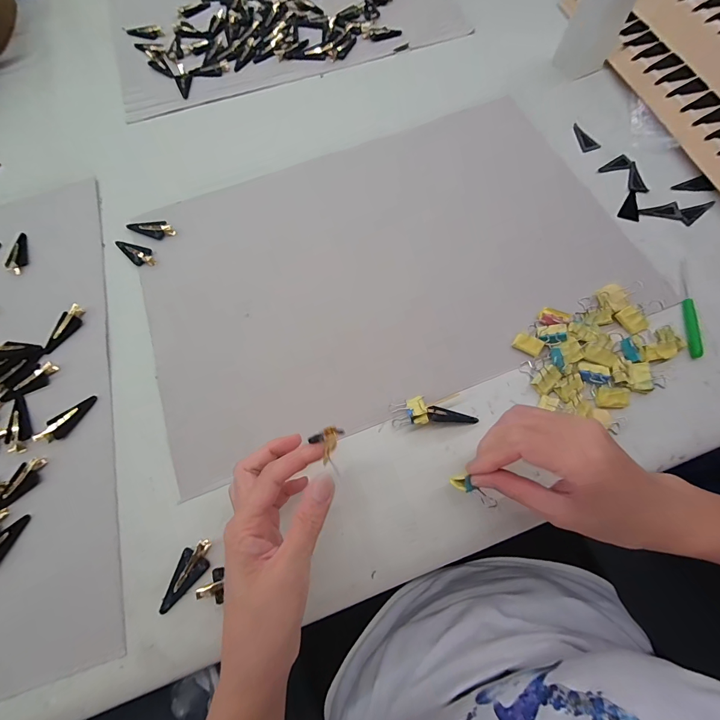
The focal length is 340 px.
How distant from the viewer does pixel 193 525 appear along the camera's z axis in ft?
1.079

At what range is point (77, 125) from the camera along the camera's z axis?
49.4 centimetres

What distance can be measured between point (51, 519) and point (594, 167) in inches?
28.46

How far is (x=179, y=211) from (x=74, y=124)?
0.235 meters

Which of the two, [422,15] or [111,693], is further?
[422,15]

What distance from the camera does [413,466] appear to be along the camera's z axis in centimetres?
32.4

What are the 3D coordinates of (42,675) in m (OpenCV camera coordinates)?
(-0.257, 0.255, 0.278)

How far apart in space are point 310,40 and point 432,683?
837 mm

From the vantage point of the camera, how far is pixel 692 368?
34.5 cm

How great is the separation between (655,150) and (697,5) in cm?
26.2

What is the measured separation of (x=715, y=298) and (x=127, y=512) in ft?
2.091

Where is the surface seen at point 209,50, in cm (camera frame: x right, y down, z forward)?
(-23.8, -48.9, 54.2)

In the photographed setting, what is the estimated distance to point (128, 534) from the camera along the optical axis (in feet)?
1.042

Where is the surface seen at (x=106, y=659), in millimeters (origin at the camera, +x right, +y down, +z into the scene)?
(-207, 245, 280)

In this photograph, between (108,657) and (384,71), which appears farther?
(384,71)

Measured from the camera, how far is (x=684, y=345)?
348 millimetres

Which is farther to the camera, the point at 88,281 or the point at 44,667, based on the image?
the point at 88,281

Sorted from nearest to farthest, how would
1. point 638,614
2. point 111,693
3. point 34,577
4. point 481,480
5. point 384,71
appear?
point 481,480
point 111,693
point 34,577
point 638,614
point 384,71

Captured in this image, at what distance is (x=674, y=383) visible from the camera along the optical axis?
33.8 cm

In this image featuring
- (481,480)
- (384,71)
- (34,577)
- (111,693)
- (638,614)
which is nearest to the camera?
(481,480)

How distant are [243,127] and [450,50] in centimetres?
34.4

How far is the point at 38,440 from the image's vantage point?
34.5cm

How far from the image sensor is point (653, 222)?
1.343 feet
